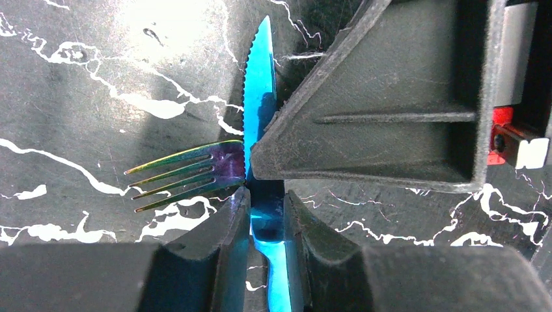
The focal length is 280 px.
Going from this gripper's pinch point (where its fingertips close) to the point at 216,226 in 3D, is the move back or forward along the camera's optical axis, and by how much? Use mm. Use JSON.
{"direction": "back", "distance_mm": 58}

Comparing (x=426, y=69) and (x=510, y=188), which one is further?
(x=510, y=188)

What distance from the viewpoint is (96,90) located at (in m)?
0.118

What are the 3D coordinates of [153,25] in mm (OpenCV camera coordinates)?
(-50, -57, 118)

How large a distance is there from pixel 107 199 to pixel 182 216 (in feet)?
0.116

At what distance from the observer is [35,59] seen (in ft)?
0.356

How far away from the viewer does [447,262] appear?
0.105ft

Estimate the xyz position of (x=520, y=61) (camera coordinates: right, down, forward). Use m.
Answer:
(0.074, -0.029, 0.082)

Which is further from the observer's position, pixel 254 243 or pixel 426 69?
pixel 254 243

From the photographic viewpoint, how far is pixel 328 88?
0.096 meters

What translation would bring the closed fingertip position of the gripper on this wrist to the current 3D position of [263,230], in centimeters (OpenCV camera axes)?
(-0.2, 2.0, 0.0)

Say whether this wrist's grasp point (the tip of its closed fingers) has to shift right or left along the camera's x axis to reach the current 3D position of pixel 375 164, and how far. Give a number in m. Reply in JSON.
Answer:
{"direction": "right", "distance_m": 0.041}

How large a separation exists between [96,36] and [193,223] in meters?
0.095

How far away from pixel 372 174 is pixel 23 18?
142mm

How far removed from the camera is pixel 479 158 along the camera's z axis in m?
0.081

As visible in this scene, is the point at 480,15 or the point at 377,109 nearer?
the point at 480,15

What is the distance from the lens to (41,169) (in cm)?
11.9

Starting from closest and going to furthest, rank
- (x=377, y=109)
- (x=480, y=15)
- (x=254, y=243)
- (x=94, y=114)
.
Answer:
(x=480, y=15) → (x=377, y=109) → (x=94, y=114) → (x=254, y=243)

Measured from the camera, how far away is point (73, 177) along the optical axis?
0.123 metres

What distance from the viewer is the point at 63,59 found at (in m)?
0.111

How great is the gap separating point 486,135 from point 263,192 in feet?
0.315

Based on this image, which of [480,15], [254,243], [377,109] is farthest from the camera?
[254,243]

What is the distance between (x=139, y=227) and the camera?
138 millimetres

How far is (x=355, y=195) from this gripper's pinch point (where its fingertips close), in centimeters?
6.0

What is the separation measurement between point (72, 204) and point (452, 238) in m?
0.249

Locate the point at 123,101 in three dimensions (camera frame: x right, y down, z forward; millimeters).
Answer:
(-64, -25, 122)

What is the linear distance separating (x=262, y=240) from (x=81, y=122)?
10.2 cm
